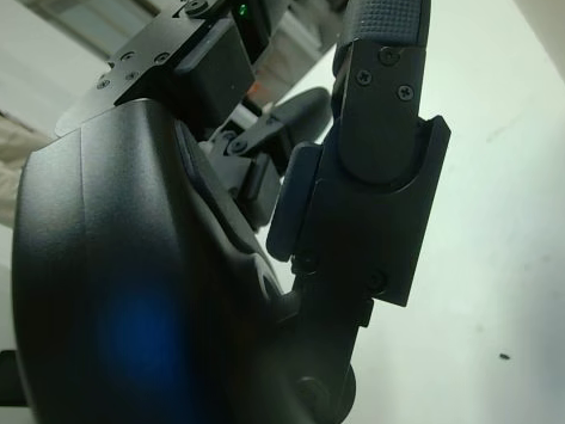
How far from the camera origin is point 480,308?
6.17 inches

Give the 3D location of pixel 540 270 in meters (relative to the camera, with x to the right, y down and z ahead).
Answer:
(0.104, 0.023, 0.143)

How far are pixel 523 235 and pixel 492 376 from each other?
6.1cm

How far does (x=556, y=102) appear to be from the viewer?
0.556ft

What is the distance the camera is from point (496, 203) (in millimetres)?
174

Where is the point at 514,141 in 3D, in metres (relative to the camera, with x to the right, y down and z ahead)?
(0.120, -0.037, 0.181)

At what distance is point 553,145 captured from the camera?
161mm

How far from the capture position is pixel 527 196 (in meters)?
0.162

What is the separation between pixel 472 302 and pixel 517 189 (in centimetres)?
5.8

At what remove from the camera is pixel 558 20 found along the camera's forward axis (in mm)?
111

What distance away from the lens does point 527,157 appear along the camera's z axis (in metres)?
0.171

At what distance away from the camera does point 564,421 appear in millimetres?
116

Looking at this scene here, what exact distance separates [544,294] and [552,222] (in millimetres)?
31

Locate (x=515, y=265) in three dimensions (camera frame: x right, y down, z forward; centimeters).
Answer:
(10.0, 2.3, 15.2)

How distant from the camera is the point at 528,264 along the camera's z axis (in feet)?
0.485
